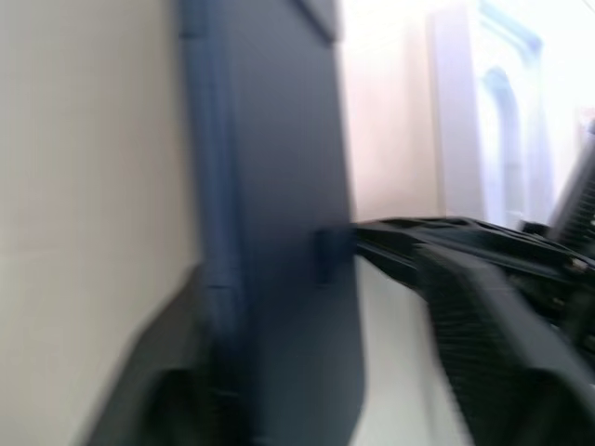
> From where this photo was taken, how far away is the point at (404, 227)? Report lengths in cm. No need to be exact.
about 14 centimetres
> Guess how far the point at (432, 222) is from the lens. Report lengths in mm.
about 145 millimetres
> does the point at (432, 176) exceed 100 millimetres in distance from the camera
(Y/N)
Y
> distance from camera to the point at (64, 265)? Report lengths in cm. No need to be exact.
about 9 centimetres
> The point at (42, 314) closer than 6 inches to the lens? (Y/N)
Y
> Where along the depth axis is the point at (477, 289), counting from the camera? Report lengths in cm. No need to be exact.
about 7 centimetres
